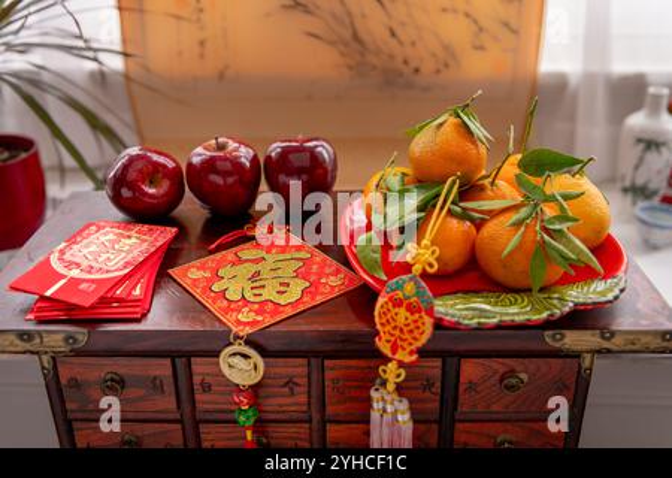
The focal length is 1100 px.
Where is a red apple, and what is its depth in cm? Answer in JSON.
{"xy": [145, 182], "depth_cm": 116.5}
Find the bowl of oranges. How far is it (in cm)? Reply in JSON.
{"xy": [487, 226], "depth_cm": 101.7}
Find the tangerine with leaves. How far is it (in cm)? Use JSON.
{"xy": [450, 147], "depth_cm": 102.6}
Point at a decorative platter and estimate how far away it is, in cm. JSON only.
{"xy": [483, 292], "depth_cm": 102.9}
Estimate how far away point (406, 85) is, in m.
1.470
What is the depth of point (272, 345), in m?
1.025
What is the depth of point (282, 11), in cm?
140.9
